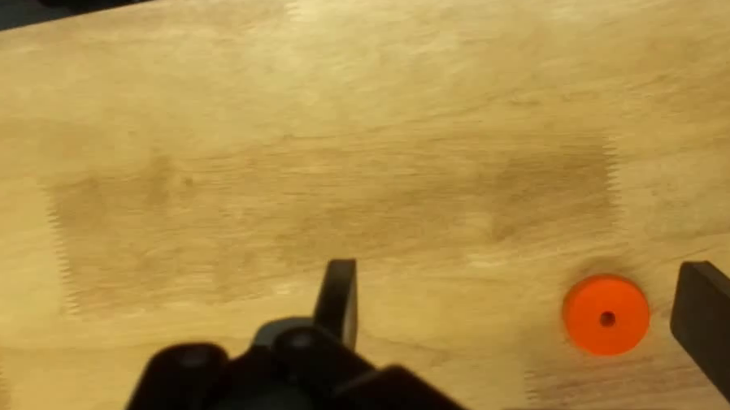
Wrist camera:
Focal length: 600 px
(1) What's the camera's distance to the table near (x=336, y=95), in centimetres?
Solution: 27.8
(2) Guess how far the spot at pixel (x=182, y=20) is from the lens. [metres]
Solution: 0.286
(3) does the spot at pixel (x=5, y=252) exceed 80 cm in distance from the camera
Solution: No.
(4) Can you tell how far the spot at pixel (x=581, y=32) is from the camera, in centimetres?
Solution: 25.7
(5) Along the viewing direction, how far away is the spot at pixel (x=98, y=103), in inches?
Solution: 11.7
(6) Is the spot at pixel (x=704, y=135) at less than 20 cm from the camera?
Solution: No.
